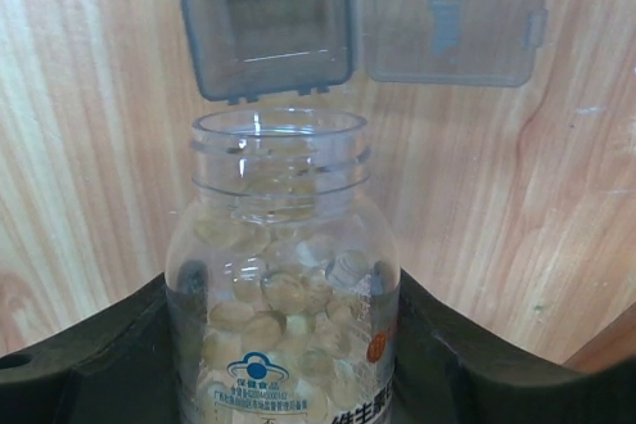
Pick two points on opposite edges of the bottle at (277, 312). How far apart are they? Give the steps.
Physical size ≈ 4.7 cm
Edge pixels: (170, 312), (396, 312)
Apparent size = 396 - 170 = 226 px
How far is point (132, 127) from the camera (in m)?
0.15
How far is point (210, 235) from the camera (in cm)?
9.7
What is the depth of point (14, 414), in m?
0.05
